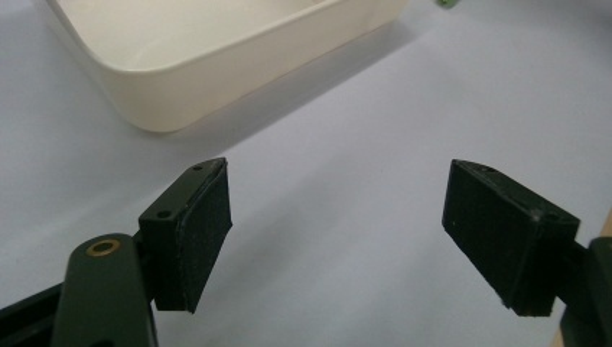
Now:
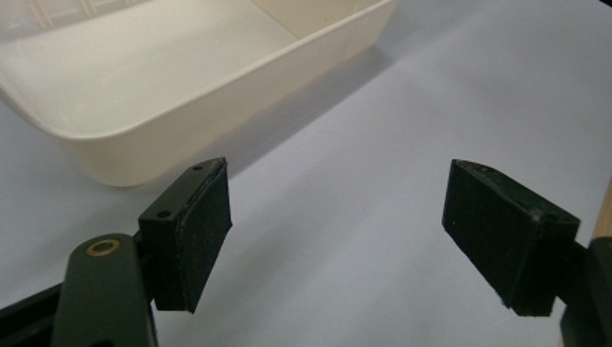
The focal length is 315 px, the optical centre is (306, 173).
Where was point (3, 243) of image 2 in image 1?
[47, 177]
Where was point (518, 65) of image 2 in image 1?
[545, 47]
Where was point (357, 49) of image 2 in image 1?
[380, 21]
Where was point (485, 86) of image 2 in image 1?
[508, 64]
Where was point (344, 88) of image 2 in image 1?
[366, 59]
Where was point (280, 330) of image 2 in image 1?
[295, 273]
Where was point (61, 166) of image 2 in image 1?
[97, 114]
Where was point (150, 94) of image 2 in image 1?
[180, 53]
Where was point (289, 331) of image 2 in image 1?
[303, 275]
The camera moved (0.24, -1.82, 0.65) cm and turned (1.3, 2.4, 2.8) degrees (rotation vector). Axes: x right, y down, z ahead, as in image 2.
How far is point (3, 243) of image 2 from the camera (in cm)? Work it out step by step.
In image 1: (47, 177)
Lens distortion: small
With the camera's turn undone = (47, 177) rotated by (-1.3, -2.4, -2.8) degrees = (25, 198)
Parallax in y = 198 − 243 = -45 px
Pixels from centre = 198 − 173 = 25 px
Depth = (focal length × move down − pixels from centre × move ahead) ÷ parallax = (315 × (-1.82) − 25 × 0.65) ÷ (-45) = (-573.3 − 16.25) ÷ (-45) = -589.55 ÷ (-45) = 13.1 cm
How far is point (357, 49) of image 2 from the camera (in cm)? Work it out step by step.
In image 1: (380, 21)
Lens distortion: small
With the camera's turn undone = (380, 21) rotated by (-1.3, -2.4, -2.8) degrees = (358, 28)
Parallax in y = 28 − 49 = -21 px
Pixels from centre = 28 − 173 = -145 px
Depth = (focal length × move down − pixels from centre × move ahead) ÷ parallax = (315 × (-1.82) − (-145) × 0.65) ÷ (-21) = (-573.3 − (-94.25)) ÷ (-21) = -479.05 ÷ (-21) = 22.8 cm
